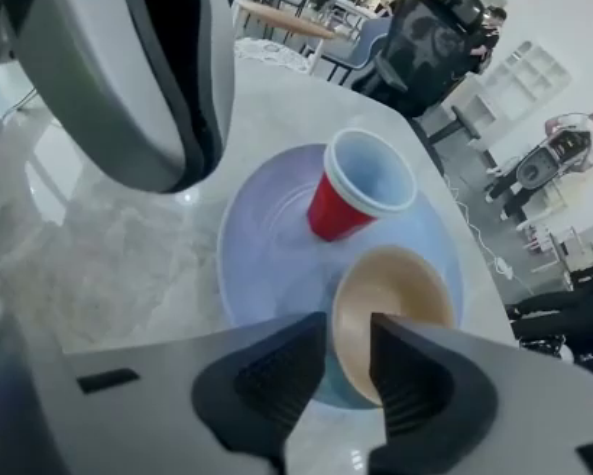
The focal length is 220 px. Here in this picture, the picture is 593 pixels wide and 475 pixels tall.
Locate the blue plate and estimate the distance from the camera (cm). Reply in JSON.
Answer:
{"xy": [262, 265], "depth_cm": 18.1}

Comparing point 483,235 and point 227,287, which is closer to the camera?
point 227,287

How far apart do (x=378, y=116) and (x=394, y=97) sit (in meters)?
0.852

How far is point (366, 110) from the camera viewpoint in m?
0.344

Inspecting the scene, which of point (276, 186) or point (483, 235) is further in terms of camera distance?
point (483, 235)

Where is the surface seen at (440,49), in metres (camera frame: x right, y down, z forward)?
(0.658, -0.915, 0.666)

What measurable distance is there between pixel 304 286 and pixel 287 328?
91 mm

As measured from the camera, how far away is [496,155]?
92.58 inches

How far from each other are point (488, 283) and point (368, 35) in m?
1.529

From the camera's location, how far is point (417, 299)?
0.452 ft

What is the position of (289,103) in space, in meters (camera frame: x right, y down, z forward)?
(-0.017, -0.191, 0.283)

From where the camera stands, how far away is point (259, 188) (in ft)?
0.619

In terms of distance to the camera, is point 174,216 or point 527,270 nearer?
point 174,216

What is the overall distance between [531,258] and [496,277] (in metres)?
1.222

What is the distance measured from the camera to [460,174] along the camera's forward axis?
188.9cm

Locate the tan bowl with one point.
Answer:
(398, 288)

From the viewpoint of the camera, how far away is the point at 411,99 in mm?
912

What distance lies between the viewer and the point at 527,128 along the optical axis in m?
1.782

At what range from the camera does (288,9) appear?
221.9 centimetres
